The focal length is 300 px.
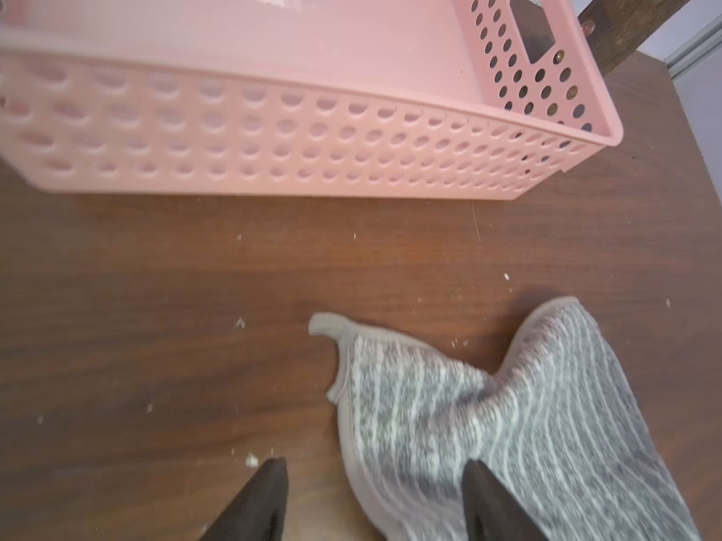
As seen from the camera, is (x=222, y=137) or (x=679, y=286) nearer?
(x=222, y=137)

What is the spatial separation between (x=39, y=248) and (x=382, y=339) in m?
0.178

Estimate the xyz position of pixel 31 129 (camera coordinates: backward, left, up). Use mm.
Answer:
(-114, 116, 47)

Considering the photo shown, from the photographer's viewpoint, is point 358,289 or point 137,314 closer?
point 137,314

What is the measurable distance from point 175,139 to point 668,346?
42.3cm

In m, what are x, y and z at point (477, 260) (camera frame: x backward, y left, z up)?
(-0.231, -0.090, 0.007)

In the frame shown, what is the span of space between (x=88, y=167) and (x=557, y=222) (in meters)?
0.328

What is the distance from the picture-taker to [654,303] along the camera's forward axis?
0.291m

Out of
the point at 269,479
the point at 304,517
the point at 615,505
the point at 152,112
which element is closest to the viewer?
the point at 269,479

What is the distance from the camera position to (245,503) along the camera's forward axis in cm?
7.0

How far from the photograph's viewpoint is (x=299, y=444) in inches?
6.24

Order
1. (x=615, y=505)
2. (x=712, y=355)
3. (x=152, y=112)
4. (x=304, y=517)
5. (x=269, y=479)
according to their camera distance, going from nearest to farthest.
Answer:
1. (x=269, y=479)
2. (x=152, y=112)
3. (x=304, y=517)
4. (x=615, y=505)
5. (x=712, y=355)

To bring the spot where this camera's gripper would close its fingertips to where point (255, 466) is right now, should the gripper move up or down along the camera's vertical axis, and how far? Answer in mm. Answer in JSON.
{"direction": "down", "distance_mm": 37}

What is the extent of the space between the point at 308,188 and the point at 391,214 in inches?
2.51

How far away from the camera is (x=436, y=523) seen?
144 mm

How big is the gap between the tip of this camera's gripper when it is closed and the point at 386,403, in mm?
86

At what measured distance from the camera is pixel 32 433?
13.2cm

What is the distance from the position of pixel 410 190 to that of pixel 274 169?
9.0cm

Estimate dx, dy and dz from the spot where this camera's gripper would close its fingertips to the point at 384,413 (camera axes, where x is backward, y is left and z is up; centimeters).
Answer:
(-8.2, -1.1, -2.4)

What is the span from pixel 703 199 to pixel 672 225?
104 mm

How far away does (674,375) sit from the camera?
0.273 meters

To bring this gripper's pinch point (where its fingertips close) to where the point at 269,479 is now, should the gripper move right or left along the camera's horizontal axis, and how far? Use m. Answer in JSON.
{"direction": "left", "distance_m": 0.028}

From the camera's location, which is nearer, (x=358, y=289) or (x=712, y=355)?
(x=358, y=289)

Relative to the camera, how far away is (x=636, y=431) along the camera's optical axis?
213 mm

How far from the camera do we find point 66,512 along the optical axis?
0.127 metres

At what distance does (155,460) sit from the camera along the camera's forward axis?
14.1 cm

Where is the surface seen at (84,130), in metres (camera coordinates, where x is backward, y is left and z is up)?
(-0.120, 0.103, 0.049)
